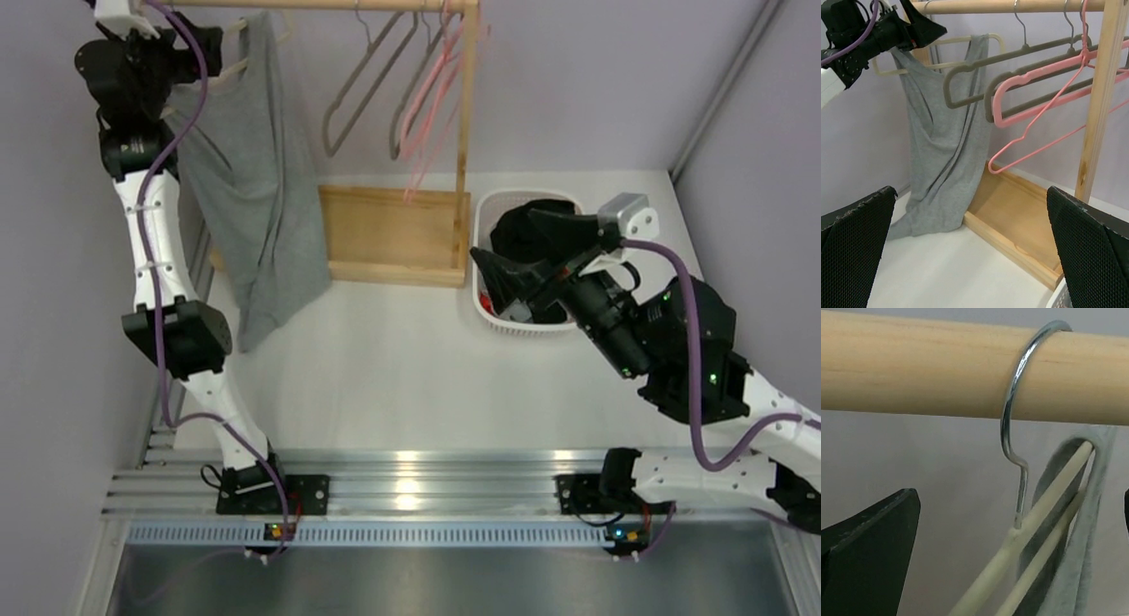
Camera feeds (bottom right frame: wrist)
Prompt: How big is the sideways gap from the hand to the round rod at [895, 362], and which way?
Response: Probably 3.3 cm to the left.

